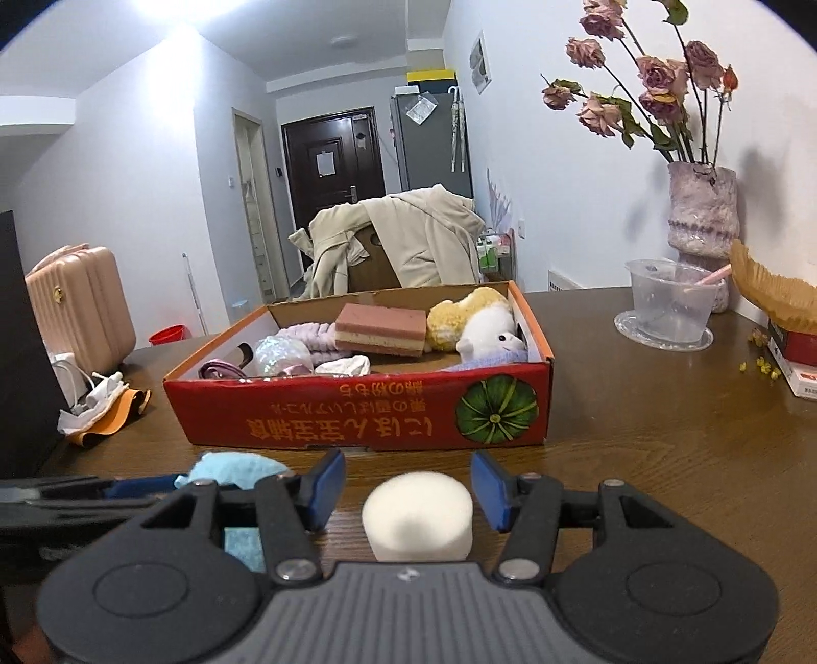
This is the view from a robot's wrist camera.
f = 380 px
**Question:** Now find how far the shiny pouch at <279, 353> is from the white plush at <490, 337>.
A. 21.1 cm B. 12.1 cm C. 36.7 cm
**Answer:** A. 21.1 cm

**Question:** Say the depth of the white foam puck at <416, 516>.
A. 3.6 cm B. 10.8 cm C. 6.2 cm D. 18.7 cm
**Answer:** D. 18.7 cm

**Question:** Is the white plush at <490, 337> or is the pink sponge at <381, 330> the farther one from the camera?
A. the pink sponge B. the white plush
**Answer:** A. the pink sponge

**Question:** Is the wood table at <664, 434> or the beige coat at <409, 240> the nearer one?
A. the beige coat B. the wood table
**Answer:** B. the wood table

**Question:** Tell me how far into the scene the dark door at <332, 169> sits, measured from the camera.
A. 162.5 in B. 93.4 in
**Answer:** A. 162.5 in

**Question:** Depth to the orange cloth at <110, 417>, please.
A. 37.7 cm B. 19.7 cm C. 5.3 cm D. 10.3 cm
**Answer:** A. 37.7 cm

